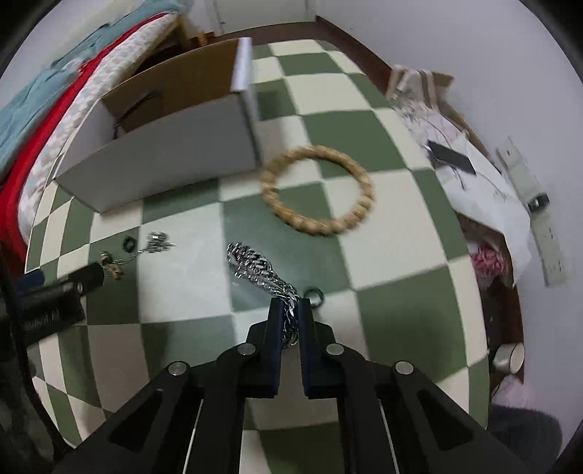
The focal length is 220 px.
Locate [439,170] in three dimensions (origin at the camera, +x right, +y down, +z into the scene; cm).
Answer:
(38.0, -19.5, 45.6)

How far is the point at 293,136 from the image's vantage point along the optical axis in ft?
0.578

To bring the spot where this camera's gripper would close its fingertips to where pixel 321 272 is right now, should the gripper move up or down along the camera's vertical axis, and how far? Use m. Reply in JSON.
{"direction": "up", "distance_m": 0.021}

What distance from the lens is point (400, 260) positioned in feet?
0.451

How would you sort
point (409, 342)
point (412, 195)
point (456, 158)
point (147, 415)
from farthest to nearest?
point (456, 158) → point (412, 195) → point (409, 342) → point (147, 415)

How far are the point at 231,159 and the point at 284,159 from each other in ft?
0.134

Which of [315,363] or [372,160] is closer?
[315,363]

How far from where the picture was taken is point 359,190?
15.6 cm

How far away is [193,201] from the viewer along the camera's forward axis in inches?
6.38

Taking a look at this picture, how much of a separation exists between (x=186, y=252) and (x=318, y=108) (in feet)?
0.584

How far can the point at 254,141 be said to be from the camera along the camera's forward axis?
13.9 centimetres

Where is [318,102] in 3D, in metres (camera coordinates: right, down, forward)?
(0.028, -0.146, 0.191)

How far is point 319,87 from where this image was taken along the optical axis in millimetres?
201

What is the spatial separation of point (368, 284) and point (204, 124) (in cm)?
14.2

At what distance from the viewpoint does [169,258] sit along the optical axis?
14.8 cm

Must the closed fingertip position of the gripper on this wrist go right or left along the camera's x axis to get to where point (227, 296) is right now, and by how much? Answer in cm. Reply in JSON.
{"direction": "left", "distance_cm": 4.2}

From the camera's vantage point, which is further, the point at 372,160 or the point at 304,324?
the point at 372,160

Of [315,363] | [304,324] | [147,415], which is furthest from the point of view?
[304,324]

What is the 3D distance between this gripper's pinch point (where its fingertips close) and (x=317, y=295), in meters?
0.018

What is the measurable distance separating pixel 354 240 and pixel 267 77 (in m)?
0.224

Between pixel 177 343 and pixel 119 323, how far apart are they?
0.061 meters

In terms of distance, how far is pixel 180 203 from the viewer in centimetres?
16.2

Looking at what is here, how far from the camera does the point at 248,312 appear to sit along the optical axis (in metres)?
0.134

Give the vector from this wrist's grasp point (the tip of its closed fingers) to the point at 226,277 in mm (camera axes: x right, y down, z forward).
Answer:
(-43, -17, 12)

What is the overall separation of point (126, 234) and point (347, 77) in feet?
0.961

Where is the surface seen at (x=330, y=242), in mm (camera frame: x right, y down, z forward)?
(26, -3, 145)

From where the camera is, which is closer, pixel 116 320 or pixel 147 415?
pixel 147 415
